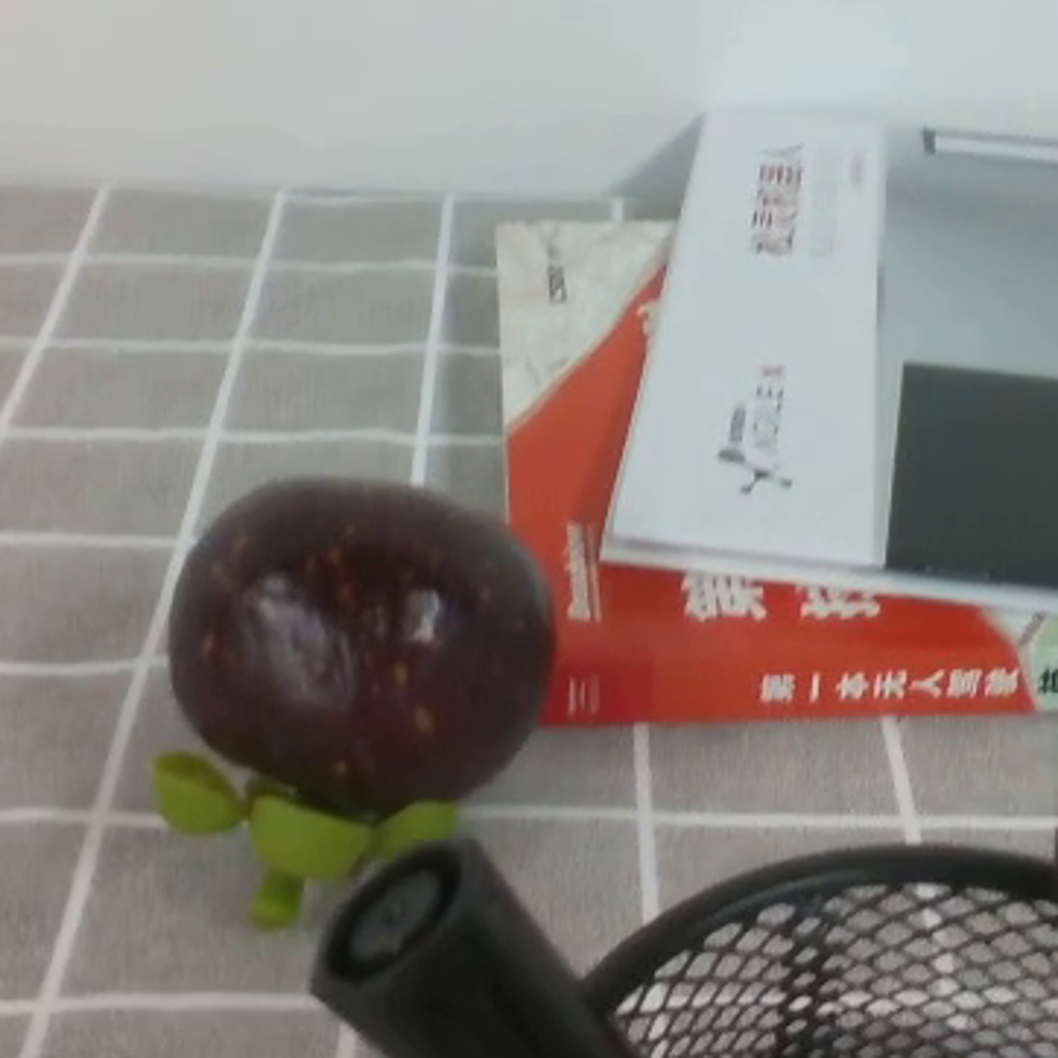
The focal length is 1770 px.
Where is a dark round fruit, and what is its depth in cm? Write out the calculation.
Position in the image: (360, 650)
Edge pixels: (339, 881), (373, 482)
Size in the image = √((373 − 339)² + (881 − 482)²) = 400 px
Real size ≈ 7.0 cm
Depth = focal length × real size / size in the image = 1770 × 7.0 / 400 = 31.0 cm
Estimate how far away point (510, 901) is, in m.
0.16
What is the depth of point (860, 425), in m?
0.40
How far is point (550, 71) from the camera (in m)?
0.49
